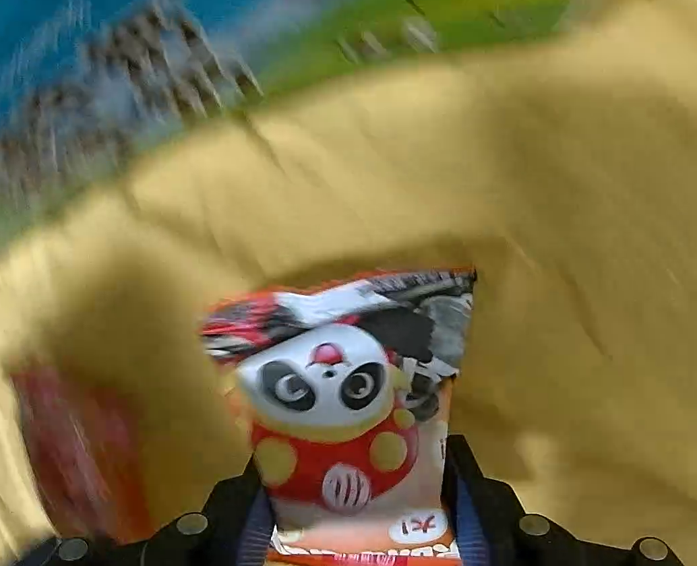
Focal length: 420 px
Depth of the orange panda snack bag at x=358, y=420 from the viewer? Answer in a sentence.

In this image, the depth of the orange panda snack bag at x=358, y=420 is roughly 0.094 meters.

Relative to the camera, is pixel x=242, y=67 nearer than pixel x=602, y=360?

nope

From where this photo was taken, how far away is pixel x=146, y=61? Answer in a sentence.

The camera sees pixel x=146, y=61 at a depth of 0.133 meters.

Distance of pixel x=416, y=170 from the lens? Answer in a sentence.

The camera sees pixel x=416, y=170 at a depth of 0.127 meters.

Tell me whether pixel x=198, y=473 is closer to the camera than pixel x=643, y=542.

nope

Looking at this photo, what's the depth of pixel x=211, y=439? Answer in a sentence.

Measured from the camera, pixel x=211, y=439 is 0.144 meters away.

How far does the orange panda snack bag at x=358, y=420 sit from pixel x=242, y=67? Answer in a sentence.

Taking depth into account, pixel x=242, y=67 and the orange panda snack bag at x=358, y=420 are 0.126 meters apart.

